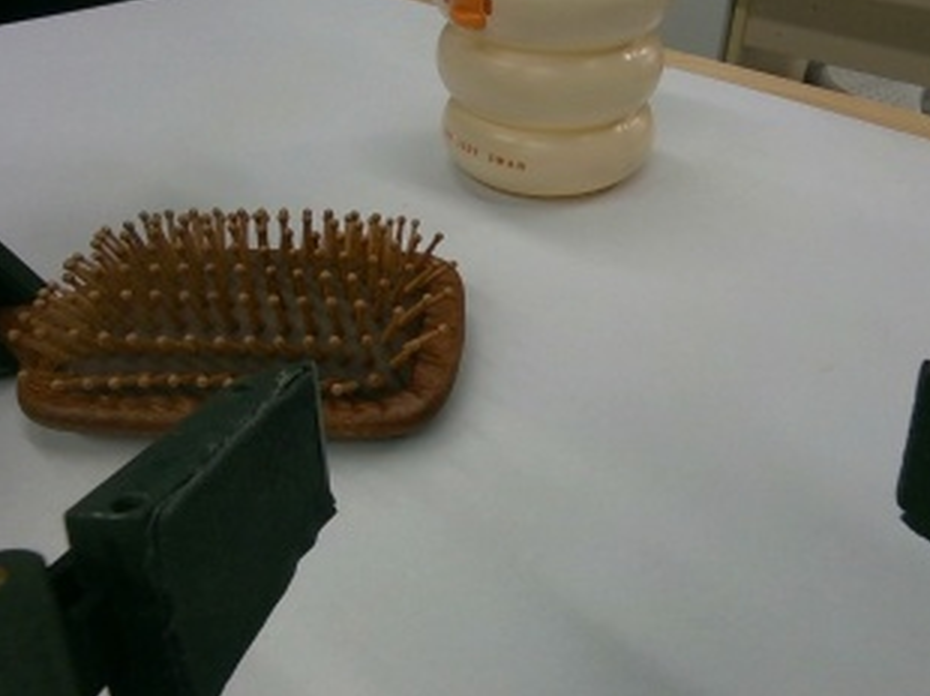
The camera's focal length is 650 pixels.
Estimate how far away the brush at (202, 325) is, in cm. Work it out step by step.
Real size ≈ 14.8 cm
Opposite edges: (1, 325), (463, 325)
Apparent size = 463 − 1 = 462 px
Distance = focal length × real size / apparent size = 650 × 14.8 / 462 = 20.8 cm
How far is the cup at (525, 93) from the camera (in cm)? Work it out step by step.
Real size ≈ 8.9 cm
Opposite edges: (448, 93), (652, 93)
Apparent size = 652 − 448 = 204 px
Distance = focal length × real size / apparent size = 650 × 8.9 / 204 = 28.4 cm
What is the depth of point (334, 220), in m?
0.223
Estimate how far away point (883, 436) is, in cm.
20.0
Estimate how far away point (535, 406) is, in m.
0.206
